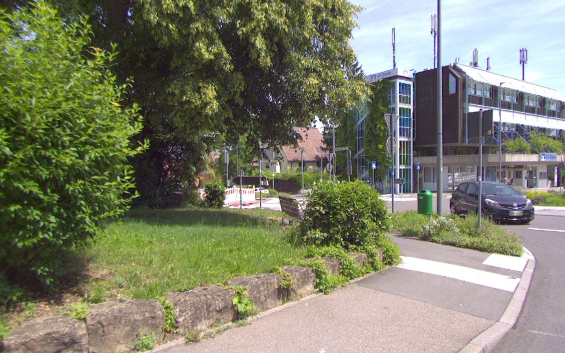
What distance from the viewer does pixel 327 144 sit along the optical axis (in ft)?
218

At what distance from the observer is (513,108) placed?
48353 mm

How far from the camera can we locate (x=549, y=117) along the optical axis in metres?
55.4

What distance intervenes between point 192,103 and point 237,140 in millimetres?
3187

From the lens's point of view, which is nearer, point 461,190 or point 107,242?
point 107,242

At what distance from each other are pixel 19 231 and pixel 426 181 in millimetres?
47020

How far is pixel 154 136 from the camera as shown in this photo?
15731 millimetres

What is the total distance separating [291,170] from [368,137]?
53.2ft

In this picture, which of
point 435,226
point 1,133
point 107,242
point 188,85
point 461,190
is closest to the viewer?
point 1,133

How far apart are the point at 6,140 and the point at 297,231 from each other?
4273 millimetres

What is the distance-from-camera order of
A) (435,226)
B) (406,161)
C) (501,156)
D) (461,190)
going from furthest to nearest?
(406,161) → (501,156) → (461,190) → (435,226)

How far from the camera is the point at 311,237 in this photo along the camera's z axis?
661 centimetres

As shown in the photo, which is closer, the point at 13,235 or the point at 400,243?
the point at 13,235

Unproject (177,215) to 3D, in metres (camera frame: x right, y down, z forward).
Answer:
(-2.79, 0.99, 10.29)

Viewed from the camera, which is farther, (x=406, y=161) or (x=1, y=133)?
(x=406, y=161)

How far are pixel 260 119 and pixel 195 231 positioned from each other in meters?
3.41

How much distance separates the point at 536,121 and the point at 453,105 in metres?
16.7

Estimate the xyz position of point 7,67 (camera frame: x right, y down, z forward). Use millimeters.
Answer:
(-2393, -914, 3347)

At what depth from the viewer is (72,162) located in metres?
3.40

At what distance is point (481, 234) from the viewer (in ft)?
29.6

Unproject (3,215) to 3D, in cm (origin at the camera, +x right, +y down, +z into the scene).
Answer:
(-212, 28, 292)

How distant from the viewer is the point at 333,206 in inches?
247

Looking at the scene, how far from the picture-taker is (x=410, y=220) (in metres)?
11.3
